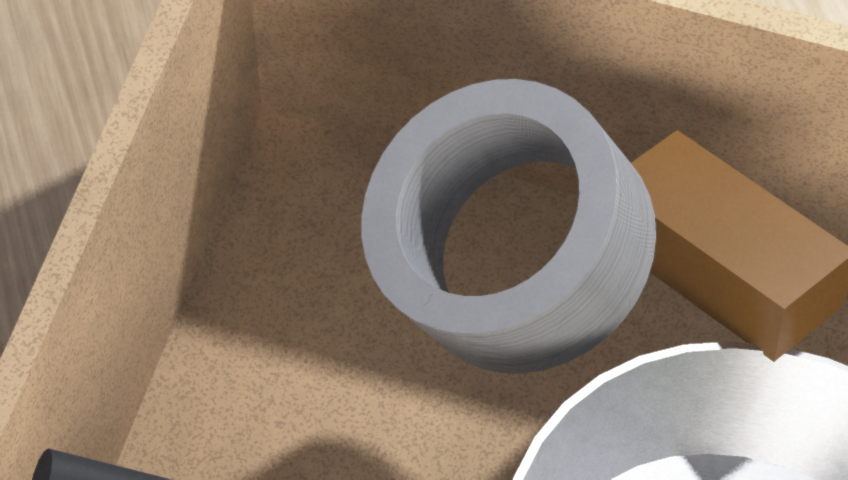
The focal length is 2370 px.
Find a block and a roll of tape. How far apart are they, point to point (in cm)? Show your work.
Block: at (739, 248), depth ≈ 92.5 cm
Roll of tape: at (460, 164), depth ≈ 95.2 cm
Difference across the image ≈ 11.4 cm
Depth difference = 95.2 - 92.5 = 2.7 cm
Total distance = sqrt(difference across the image^2 + depth difference^2) = sqrt(11.4^2 + 2.7^2) = 11.7 cm
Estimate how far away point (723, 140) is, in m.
1.030
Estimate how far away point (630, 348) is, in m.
1.069
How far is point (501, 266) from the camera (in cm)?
108.9
